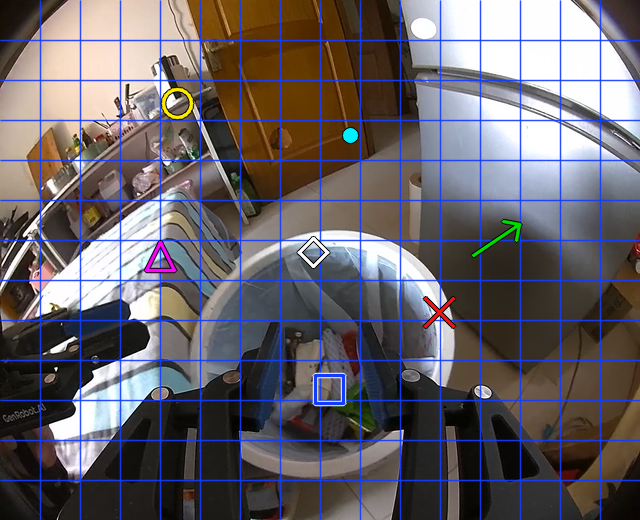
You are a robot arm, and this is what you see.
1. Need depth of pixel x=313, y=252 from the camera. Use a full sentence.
Pixel x=313, y=252 is at a depth of 28.4 cm.
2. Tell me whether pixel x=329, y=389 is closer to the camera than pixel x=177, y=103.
Yes.
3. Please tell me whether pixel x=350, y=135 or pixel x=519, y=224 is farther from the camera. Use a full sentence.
Measured from the camera, the farther of pixel x=350, y=135 and pixel x=519, y=224 is pixel x=350, y=135.
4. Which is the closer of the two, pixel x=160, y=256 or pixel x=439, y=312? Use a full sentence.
Comparing how far pixel x=160, y=256 and pixel x=439, y=312 are from the camera, the nearer is pixel x=439, y=312.
